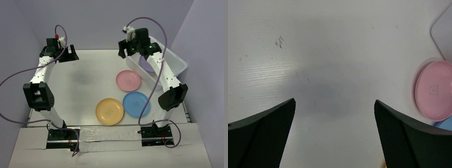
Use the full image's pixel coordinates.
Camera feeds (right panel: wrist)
What is the remaining forward travel for the fingers to reach the bin located at 443,31? Approximately 298 mm.
Which way should I jog the tool to line it up with the bin located at 443,31, left or right? Right, I think.
